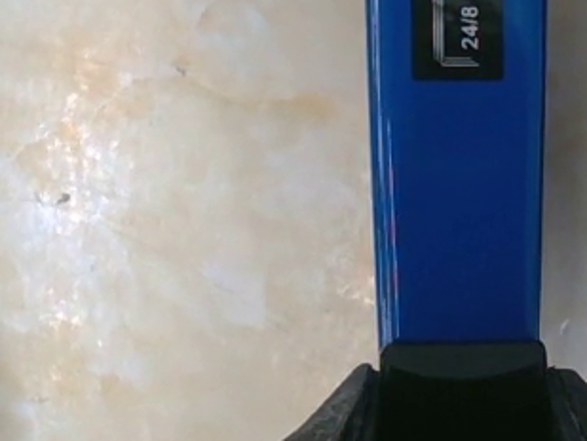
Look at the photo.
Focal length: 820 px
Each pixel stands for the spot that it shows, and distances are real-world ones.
Q: Between point (557, 276) and point (133, 310), what's the distance? A rough figure will do.
A: 110 mm
Q: distance between point (265, 227) and point (194, 191)? A rough figure will do.
A: 19 mm
Q: Which is closer to where the photo was taken from, point (557, 312) or point (487, 411)?
A: Point (487, 411)
Q: Depth to point (557, 276), please. A rough figure will do.
A: 191 mm
Q: Where along the depth axis is point (194, 191), counting from the camera? A rough figure will do.
A: 216 mm
Q: How far is point (133, 310) from where the picture was taken? A rough figure will do.
A: 229 mm
Q: Looking at this photo, what's the depth of point (143, 318)? A rough figure will do.
A: 229 mm
